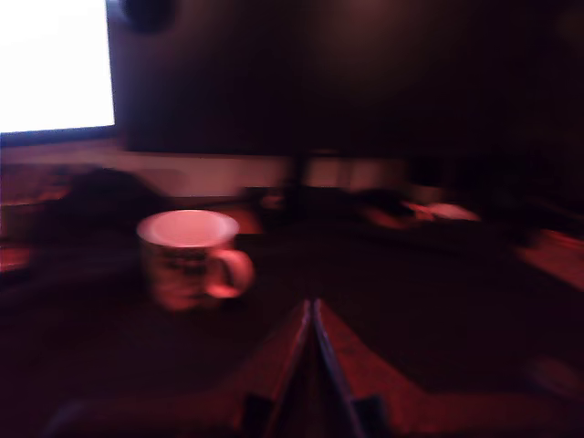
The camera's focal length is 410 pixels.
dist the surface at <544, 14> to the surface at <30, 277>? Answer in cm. About 72.5 centimetres.
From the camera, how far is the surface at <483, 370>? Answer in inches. About 14.1 inches.
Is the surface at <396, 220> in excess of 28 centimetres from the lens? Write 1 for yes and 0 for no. 1
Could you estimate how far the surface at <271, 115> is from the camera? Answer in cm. Estimated at 56.3 centimetres.
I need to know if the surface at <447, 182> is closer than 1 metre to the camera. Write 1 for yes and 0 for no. 1
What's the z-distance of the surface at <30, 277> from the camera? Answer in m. Estimated at 0.377 metres.
